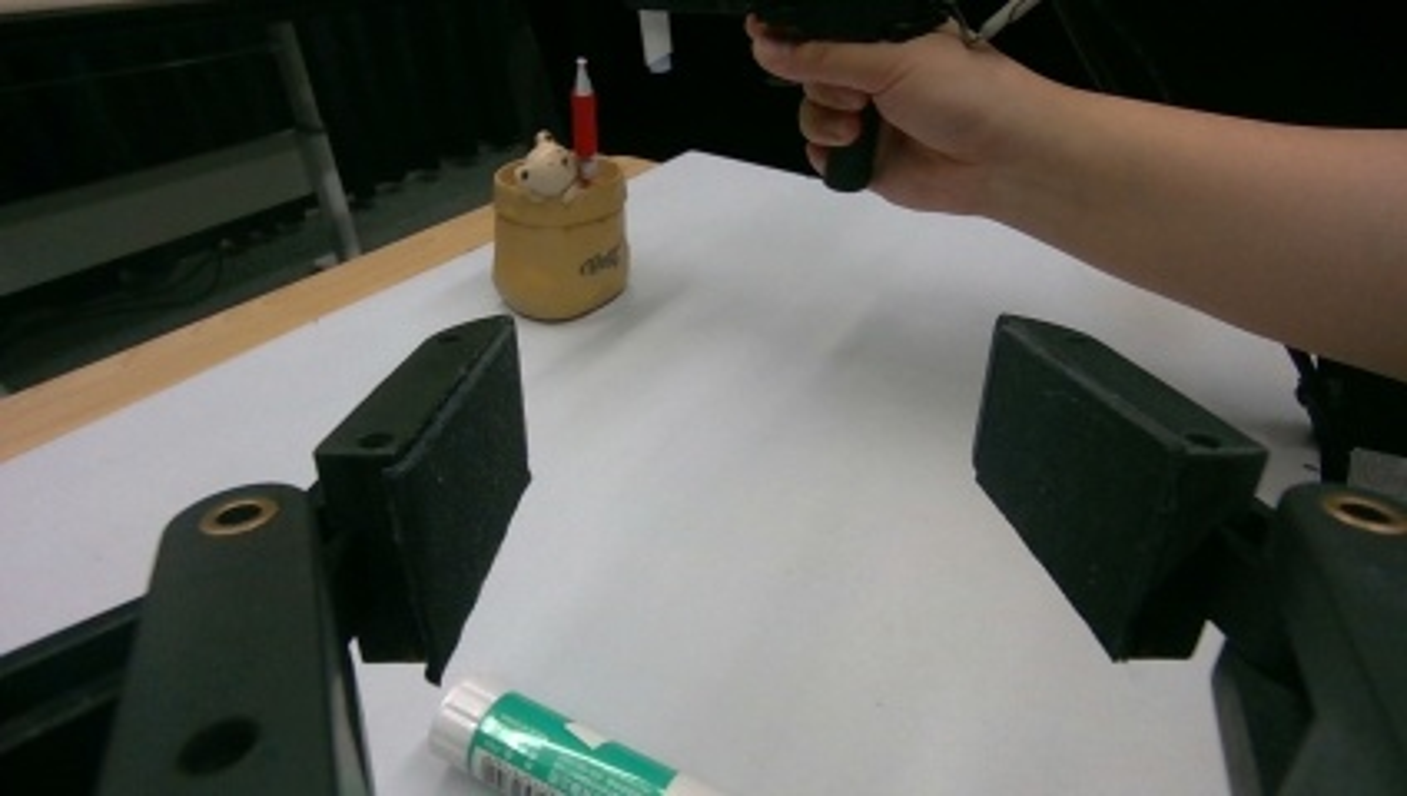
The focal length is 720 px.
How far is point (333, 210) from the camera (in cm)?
168.1
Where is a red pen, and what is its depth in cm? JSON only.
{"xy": [582, 107], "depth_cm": 36.1}
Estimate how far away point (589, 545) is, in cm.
28.9
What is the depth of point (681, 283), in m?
0.471
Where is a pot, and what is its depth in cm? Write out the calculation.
Pixel: (562, 233)
Edges: (496, 240), (625, 240)
Size in the image = 625 - 496 = 129 px
Actual size ≈ 7.4 cm
Depth = focal length * actual size / size in the image = 720 * 7.4 / 129 = 41.3 cm
